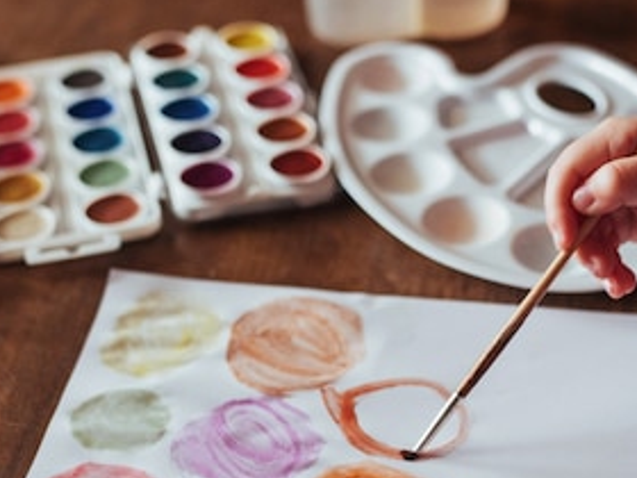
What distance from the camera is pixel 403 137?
819mm

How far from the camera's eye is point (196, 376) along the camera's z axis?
2.17 feet

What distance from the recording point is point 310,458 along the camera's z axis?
61 cm

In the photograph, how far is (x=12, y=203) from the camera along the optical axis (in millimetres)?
779

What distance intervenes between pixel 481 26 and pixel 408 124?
0.42ft

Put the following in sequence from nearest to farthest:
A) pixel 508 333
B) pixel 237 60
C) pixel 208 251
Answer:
1. pixel 508 333
2. pixel 208 251
3. pixel 237 60

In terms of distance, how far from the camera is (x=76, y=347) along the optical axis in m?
0.68

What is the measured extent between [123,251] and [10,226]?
2.7 inches

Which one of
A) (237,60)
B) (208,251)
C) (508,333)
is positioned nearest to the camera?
(508,333)

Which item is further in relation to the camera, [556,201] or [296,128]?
[296,128]

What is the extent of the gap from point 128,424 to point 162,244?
0.48ft

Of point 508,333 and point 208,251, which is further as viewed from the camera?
point 208,251

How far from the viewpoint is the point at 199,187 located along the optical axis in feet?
2.54

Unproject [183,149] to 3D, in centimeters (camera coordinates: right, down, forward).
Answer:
(-8, -5, 81)

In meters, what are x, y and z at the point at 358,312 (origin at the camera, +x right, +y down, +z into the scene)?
(0.02, 0.04, 0.69)

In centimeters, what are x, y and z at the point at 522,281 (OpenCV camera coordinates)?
(11, 2, 71)

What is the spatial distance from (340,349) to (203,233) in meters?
0.13

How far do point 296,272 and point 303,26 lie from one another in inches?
10.5

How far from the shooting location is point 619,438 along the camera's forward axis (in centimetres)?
61

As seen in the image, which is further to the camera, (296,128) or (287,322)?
(296,128)

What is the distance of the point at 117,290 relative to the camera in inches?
28.3

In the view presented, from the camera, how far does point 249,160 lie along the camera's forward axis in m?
0.79

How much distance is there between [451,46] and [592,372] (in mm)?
323
